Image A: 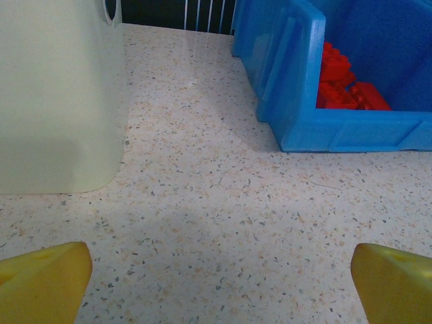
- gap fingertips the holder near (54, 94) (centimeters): 10.6
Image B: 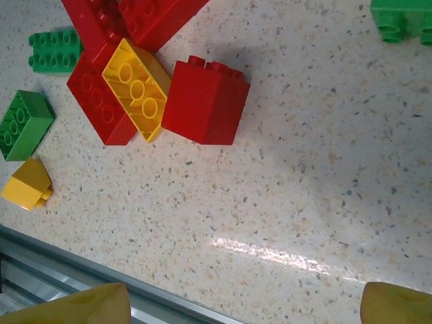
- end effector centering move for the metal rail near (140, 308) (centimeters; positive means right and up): -8.0, -12.8
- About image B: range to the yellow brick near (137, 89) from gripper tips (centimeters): 16.2
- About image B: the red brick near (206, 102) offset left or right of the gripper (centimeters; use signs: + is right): -1.9
